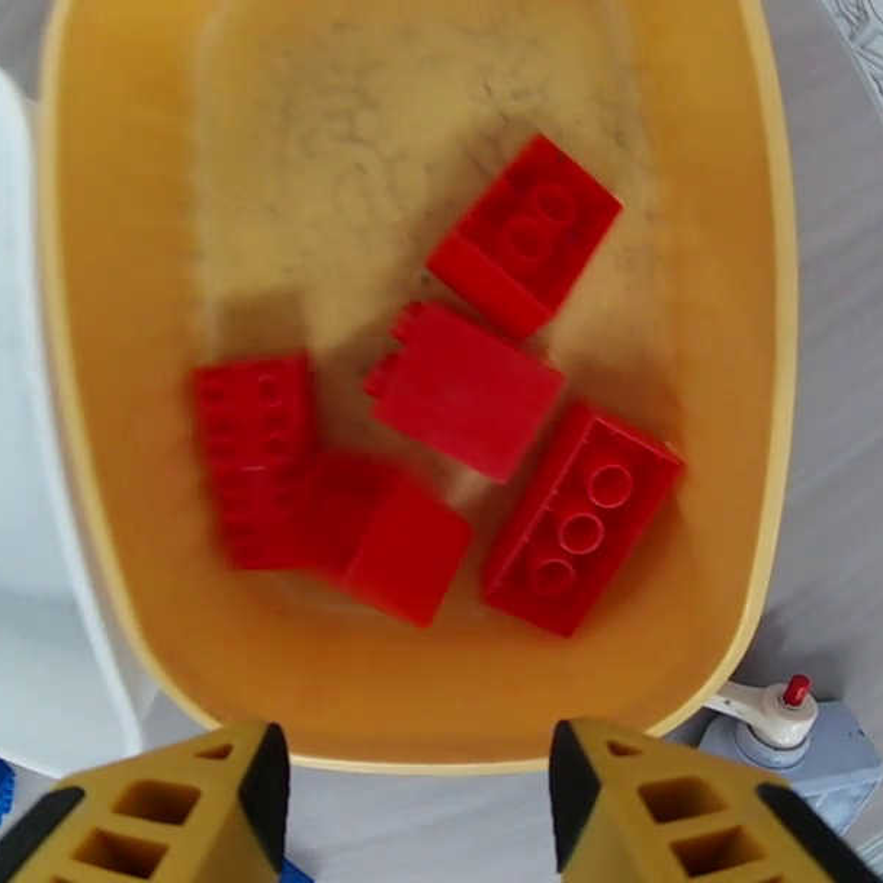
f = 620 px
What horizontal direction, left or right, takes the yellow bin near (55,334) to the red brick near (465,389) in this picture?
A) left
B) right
B)
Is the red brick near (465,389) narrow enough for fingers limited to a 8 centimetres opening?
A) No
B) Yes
B)
